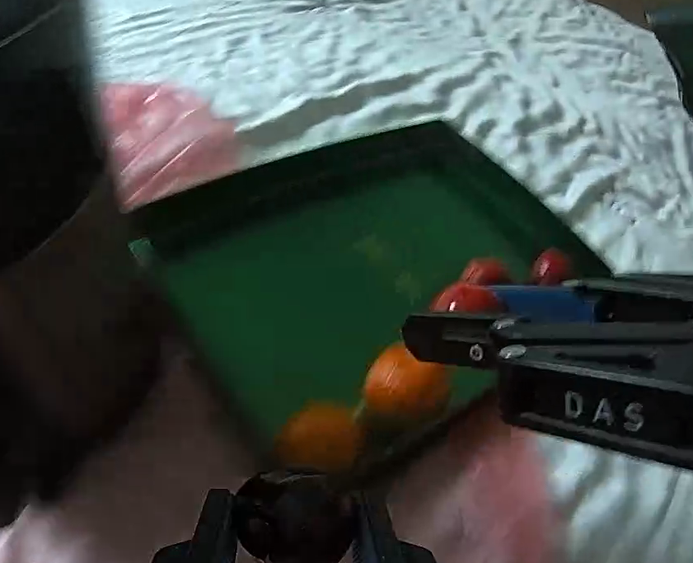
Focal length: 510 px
[INFO] range to the dark plum at pixel column 297, row 542: 9cm
[INFO] sensor-to-green tray at pixel column 287, row 279 distance: 33cm
[INFO] the spot at column 71, row 104 vs the spot at column 582, row 538 nearer camera: The spot at column 71, row 104
